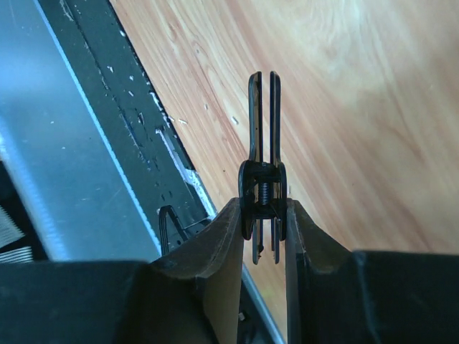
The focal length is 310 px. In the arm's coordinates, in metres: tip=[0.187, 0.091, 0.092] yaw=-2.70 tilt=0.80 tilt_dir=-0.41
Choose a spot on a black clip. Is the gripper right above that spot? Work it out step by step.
Black clip: at (262, 178)
Where the gripper would land: (324, 164)
Offset right in the picture ≈ 0.009 m (measured in the arm's xy plane; from this camera angle, the point appears left of the landing spot)
Offset up in the picture ≈ 0.018 m (measured in the arm's xy plane; from this camera angle, the point appears below the landing spot)
Picture right, in the arm's axes = (cos(yaw), sin(yaw)) = (cos(-2.70), sin(-2.70)) = (-0.904, -0.427)
Picture up, in the arm's axes = (-sin(yaw), cos(yaw)) = (0.427, -0.904)
Move = offset right * picture right + offset up * picture up = 0.009 * (-0.904, -0.427) + 0.018 * (0.427, -0.904) = (0.000, -0.020) m
New position = tip + move = (0.187, 0.091) + (0.000, -0.020) = (0.187, 0.071) m
Length of the move = sqrt(0.000^2 + (-0.020)^2) = 0.02000 m
Lined up (within 0.02 m)? 0.02000 >= 0.02, so no
